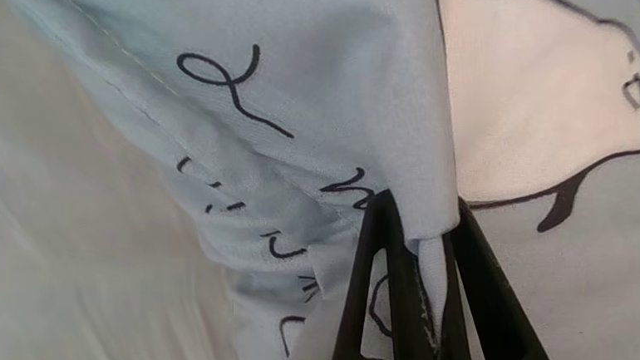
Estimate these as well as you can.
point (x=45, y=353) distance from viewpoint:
20.2cm
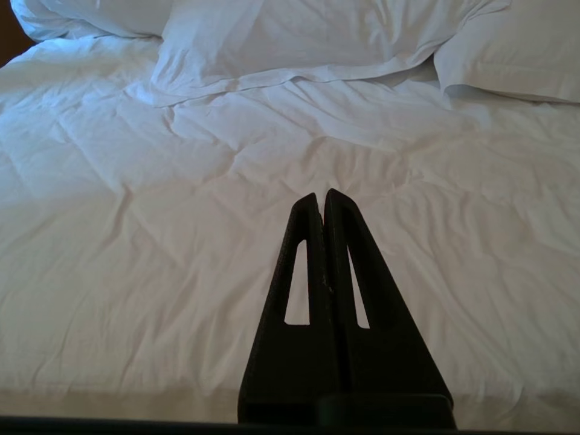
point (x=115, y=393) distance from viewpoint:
41.8cm
